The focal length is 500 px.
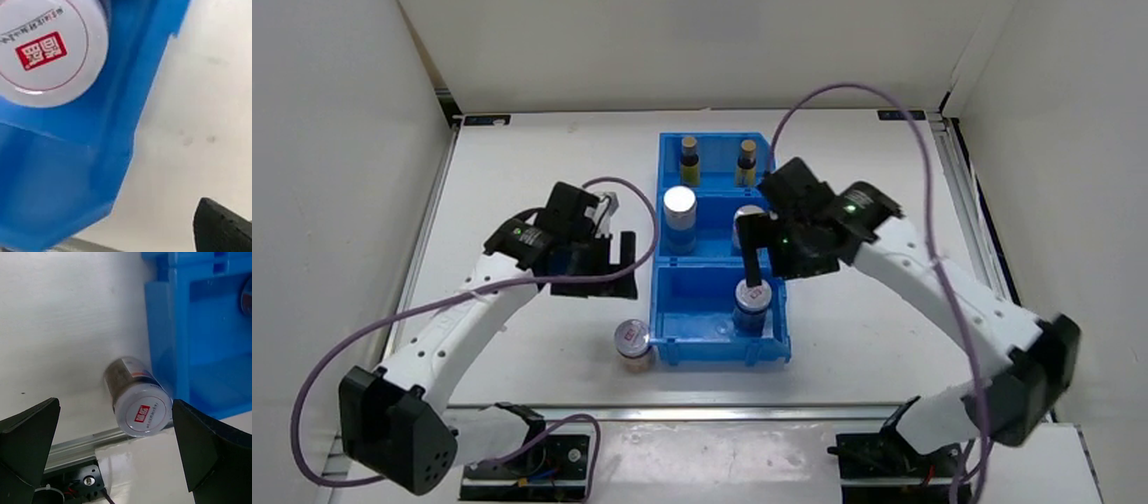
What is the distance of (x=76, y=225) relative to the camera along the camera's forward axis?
26.0 cm

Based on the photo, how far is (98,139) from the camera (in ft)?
1.088

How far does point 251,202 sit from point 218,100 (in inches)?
3.12

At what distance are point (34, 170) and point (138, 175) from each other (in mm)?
84

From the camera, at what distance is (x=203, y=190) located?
350mm

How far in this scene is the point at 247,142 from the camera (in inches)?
13.20

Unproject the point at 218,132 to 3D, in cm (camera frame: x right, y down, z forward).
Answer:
(5.9, 0.5, 33.3)

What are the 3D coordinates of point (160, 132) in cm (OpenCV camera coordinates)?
(2.2, 0.4, 33.4)

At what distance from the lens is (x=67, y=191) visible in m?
0.282

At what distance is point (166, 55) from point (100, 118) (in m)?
0.058

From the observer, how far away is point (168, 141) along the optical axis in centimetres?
33.6

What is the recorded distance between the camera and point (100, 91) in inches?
12.64

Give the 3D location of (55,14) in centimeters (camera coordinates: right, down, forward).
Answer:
(-3.0, -4.6, 20.6)

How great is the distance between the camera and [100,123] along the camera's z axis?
12.92 inches

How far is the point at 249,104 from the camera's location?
0.325 m
